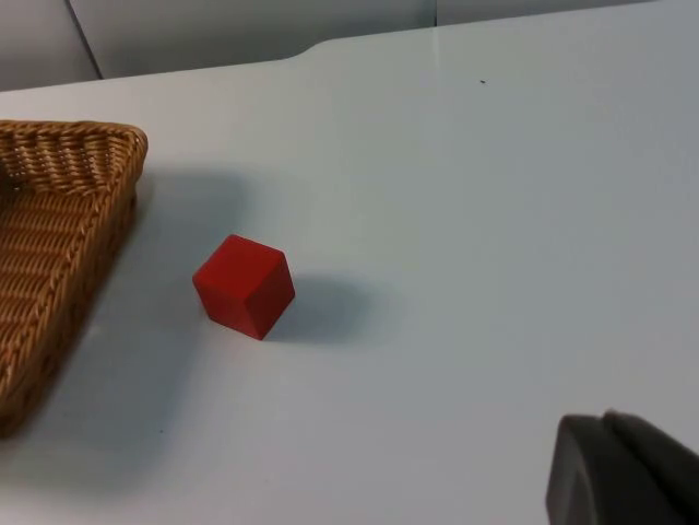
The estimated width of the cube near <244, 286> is 6.8 cm.
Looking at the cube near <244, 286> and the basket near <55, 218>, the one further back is the basket.
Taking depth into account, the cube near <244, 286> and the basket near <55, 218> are 23.2 cm apart.
